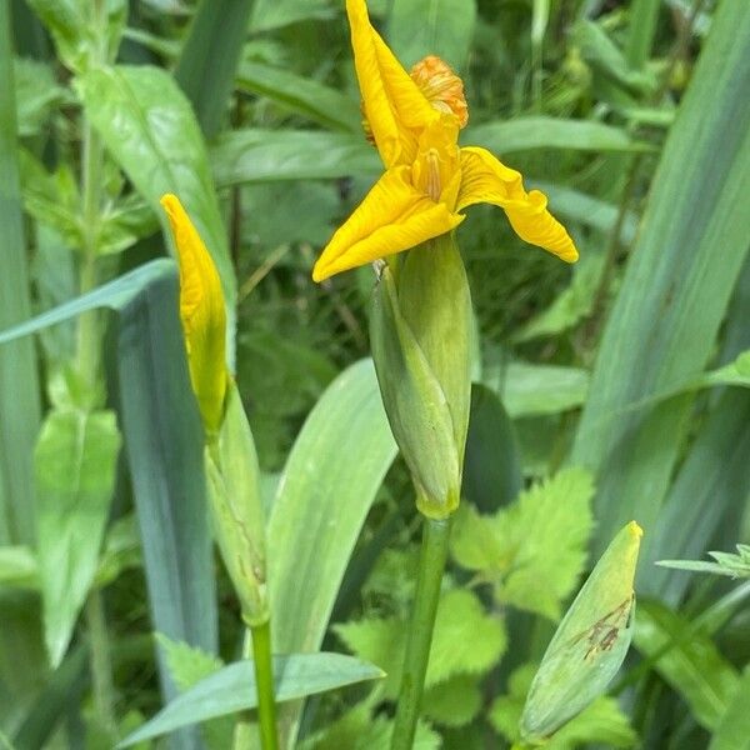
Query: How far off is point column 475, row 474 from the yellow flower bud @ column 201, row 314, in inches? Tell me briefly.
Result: roughly 7.5 inches
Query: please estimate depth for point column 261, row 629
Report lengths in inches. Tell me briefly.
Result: Around 15.5 inches.
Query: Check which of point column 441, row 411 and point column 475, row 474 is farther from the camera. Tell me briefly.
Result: Looks like point column 475, row 474.
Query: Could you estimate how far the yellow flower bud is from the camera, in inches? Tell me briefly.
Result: Close to 13.9 inches.
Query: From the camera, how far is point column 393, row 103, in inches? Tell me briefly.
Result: Estimated at 12.9 inches.
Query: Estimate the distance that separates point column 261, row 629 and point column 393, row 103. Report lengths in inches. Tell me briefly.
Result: Straight line: 5.4 inches.
